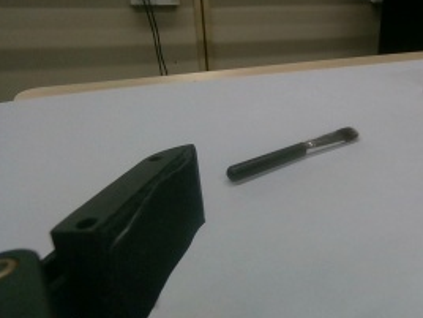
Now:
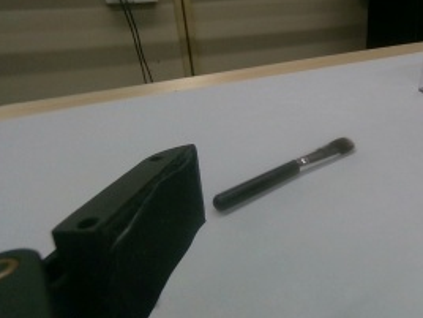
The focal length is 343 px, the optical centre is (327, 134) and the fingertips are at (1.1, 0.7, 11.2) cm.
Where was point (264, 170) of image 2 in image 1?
[273, 149]
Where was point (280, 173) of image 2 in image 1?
[288, 152]
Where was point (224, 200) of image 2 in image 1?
[237, 171]
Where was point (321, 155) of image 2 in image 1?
[327, 141]
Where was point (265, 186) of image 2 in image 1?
[274, 163]
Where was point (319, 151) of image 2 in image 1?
[325, 136]
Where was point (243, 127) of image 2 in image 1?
[255, 114]
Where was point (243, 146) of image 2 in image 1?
[255, 129]
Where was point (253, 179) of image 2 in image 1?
[263, 156]
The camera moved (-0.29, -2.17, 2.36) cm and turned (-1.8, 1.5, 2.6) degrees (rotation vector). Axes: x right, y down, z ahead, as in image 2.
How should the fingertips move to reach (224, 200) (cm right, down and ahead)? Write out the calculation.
Match in image 1: (237, 171)
Lens distortion: small
Without the rotation = (237, 171) rotated by (1.8, -1.5, -2.6) degrees = (229, 165)
Disparity in y = 165 - 200 = -35 px
Pixels from centre = 165 - 134 = 31 px
Depth = (focal length × move down - pixels from centre × move ahead) / disparity = (343 × (-2.17) - 31 × 2.36) / (-35) = (-744.31 - 73.16) / (-35) = -817.47 / (-35) = 23.4 cm
Right of the camera = (x - centre x) × depth / focal length = (224 - 327) × 23.4 / 343 = -7.0 cm
Down from the camera = (y - centre y) × depth / focal length = (200 - 134) × 23.4 / 343 = 4.5 cm
Offset = (right, down, depth) - fingertips = (-7.0, 4.5, 23.4) - (1.1, 0.7, 11.2) = (-8.1, 3.8, 12.2) cm
Between the fingers? no
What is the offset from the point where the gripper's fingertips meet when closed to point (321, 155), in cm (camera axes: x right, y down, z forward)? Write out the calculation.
Match in image 1: (327, 141)
Lens distortion: small
Without the rotation = (327, 141) rotated by (1.8, -1.5, -2.6) degrees = (318, 130)
Disparity in y = 130 - 155 = -25 px
Pixels from centre = 130 - 134 = -4 px
Depth = (focal length × move down - pixels from centre × move ahead) / disparity = (343 × (-2.17) - (-4) × 2.36) / (-25) = (-744.31 - (-9.44)) / (-25) = -734.87 / (-25) = 29.4 cm
Right of the camera = (x - centre x) × depth / focal length = (321 - 327) × 29.4 / 343 = -0.5 cm
Down from the camera = (y - centre y) × depth / focal length = (155 - 134) × 29.4 / 343 = 1.8 cm
Offset = (right, down, depth) - fingertips = (-0.5, 1.8, 29.4) - (1.1, 0.7, 11.2) = (-1.6, 1.1, 18.2) cm
Between the fingers? no
